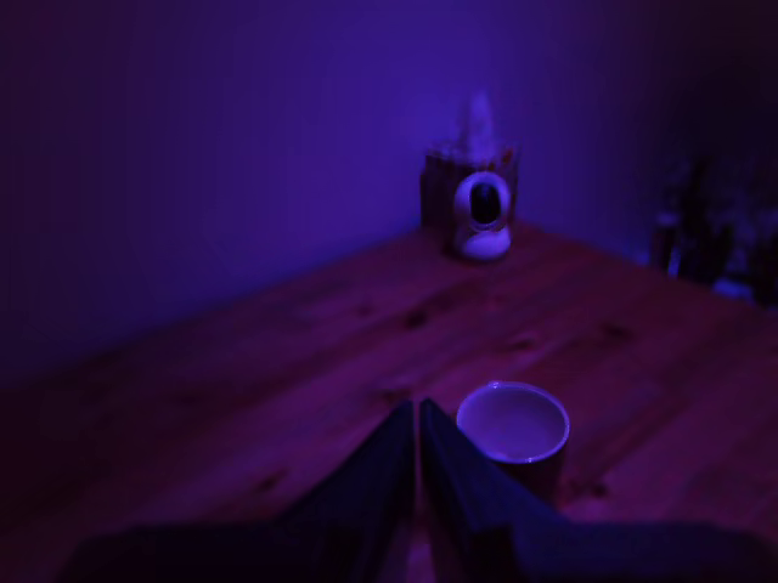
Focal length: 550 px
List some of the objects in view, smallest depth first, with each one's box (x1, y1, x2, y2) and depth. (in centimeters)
- white cup: [456, 381, 570, 503], 45.0 cm
- white security camera: [453, 171, 511, 260], 74.6 cm
- tissue box: [421, 142, 520, 242], 83.2 cm

